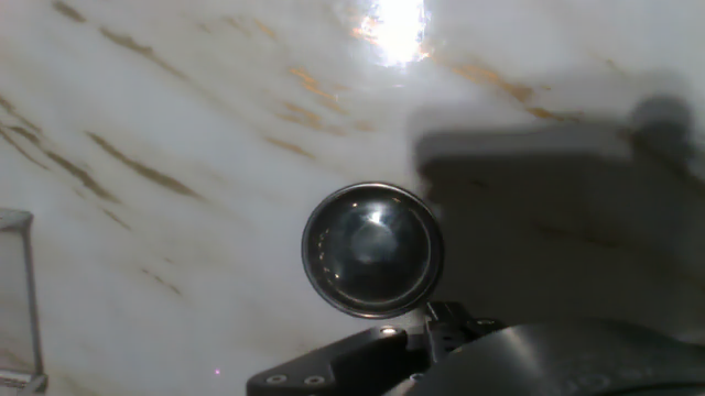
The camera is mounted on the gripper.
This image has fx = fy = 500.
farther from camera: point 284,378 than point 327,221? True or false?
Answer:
false
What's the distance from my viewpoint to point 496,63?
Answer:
I'd say 25.5 cm.
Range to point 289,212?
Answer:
That's 28.4 cm.
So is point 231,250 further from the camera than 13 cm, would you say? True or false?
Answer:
true
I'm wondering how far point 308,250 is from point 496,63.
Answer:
It's about 14.4 cm.
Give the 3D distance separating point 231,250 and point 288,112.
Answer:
I'd say 8.8 cm.
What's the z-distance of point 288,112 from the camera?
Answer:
The camera is 27.1 cm from point 288,112.
